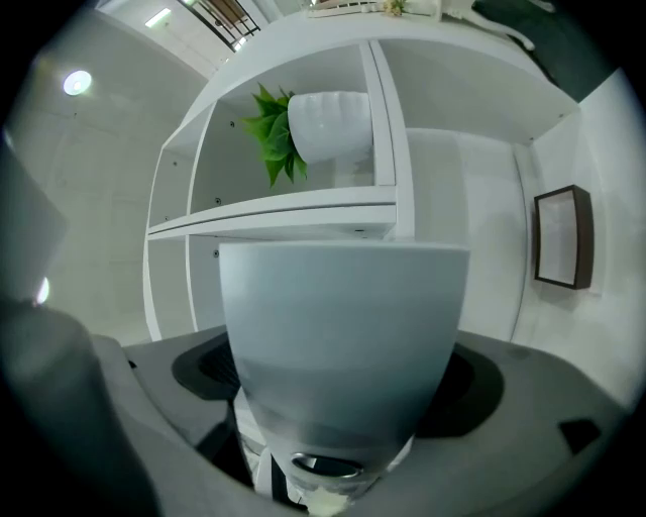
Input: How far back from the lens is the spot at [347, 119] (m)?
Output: 0.147 m.
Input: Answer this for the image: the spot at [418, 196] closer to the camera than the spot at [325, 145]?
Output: Nope.
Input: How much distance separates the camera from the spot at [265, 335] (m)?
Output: 0.068 m.
